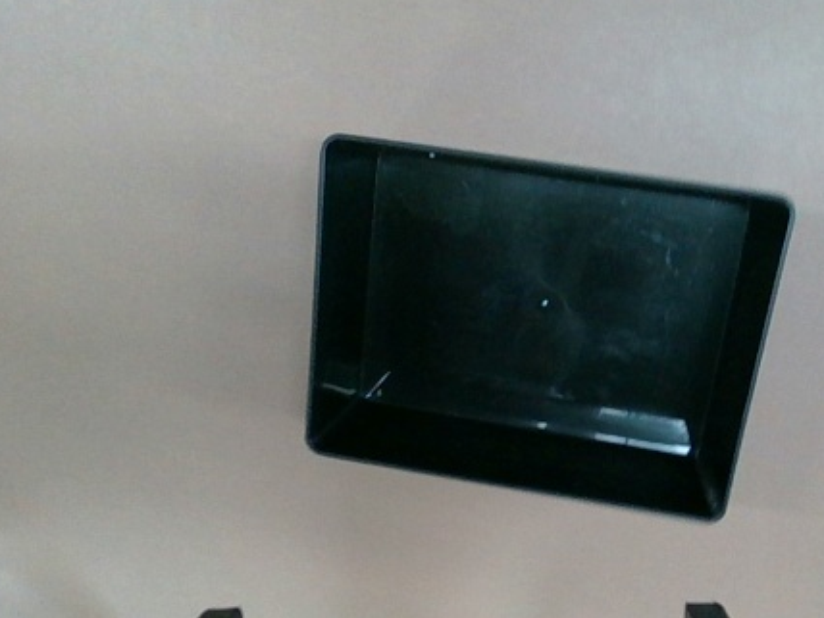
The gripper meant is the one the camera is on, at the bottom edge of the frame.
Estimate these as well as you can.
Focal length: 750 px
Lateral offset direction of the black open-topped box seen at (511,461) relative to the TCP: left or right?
That's right.
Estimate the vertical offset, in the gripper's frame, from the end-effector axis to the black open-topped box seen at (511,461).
Shift 8.5 cm down.
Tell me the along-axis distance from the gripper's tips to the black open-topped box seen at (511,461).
Estimated 43.4 cm.
